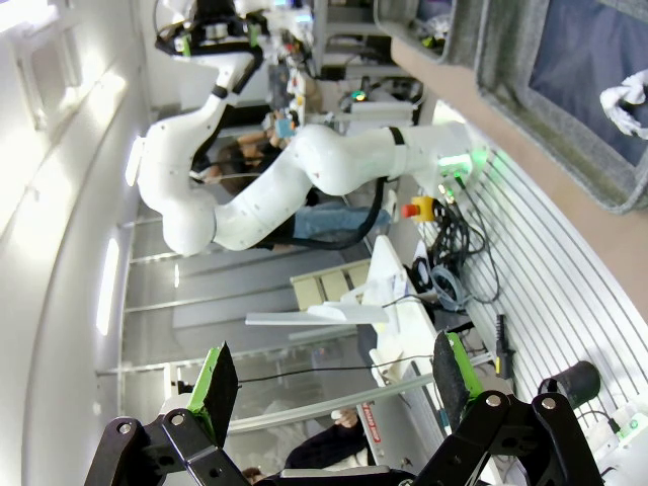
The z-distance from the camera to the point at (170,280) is 3.396 meters.
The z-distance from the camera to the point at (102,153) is 2.980 meters.
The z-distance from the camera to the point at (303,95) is 2.115 meters.
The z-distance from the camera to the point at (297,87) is 2.170 meters.
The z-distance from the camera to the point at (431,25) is 0.601 meters.
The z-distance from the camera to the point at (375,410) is 1.084 meters.
